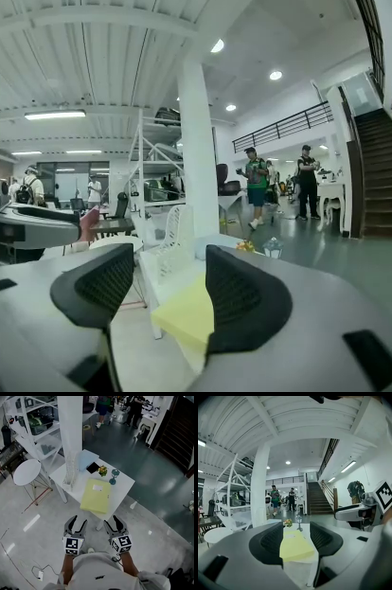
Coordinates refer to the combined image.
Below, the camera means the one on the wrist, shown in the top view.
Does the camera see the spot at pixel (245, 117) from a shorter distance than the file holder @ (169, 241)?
No.
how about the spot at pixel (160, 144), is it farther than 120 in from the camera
No.
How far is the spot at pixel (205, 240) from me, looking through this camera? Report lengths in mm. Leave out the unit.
967
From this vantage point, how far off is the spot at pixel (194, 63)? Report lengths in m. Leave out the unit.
1.294
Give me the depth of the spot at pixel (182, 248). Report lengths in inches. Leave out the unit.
27.0
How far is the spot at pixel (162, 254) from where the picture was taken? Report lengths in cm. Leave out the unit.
58.1
